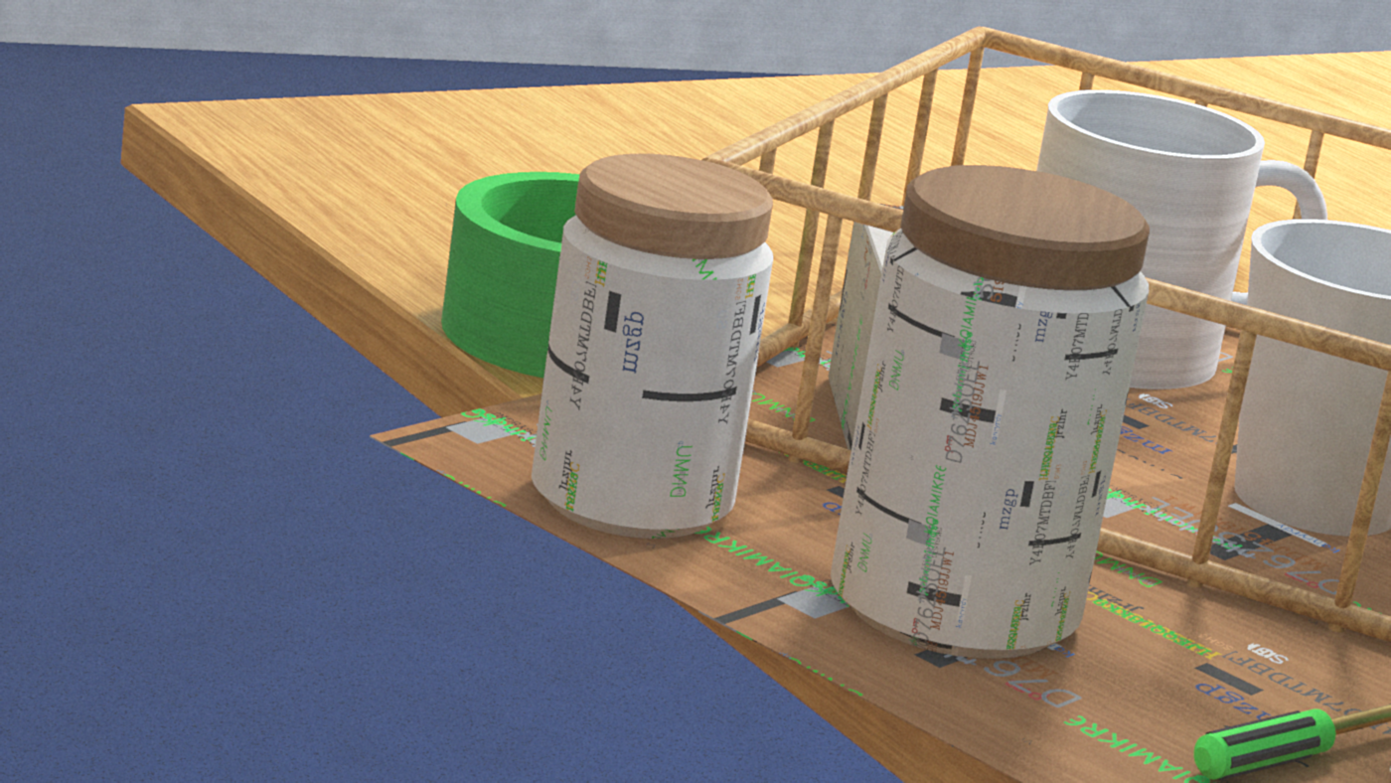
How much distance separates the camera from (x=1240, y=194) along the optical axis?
3.939 ft

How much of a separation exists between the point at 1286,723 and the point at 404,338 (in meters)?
0.40

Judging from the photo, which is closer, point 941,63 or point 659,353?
point 659,353

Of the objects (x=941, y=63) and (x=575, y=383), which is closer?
(x=575, y=383)

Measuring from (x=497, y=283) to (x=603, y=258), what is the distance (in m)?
0.15

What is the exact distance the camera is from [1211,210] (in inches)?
46.97

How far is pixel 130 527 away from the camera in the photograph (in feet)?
9.96

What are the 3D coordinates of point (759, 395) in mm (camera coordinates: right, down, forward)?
(23, 2, 1150)

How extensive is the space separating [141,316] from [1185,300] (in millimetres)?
2655

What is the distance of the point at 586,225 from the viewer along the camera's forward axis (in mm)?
992

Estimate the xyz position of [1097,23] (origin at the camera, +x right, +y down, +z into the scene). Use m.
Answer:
(0.635, -0.581, 5.039)

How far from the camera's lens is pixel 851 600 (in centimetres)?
97.7

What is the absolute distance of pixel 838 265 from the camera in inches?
51.26

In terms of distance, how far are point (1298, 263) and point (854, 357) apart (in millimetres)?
162

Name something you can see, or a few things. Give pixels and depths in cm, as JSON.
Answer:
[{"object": "screwdriver", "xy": [1277, 740], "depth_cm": 92.0}]

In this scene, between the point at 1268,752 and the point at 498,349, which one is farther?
the point at 498,349

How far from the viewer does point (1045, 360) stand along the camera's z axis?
3.045 ft

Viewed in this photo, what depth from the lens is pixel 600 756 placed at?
273.8 cm
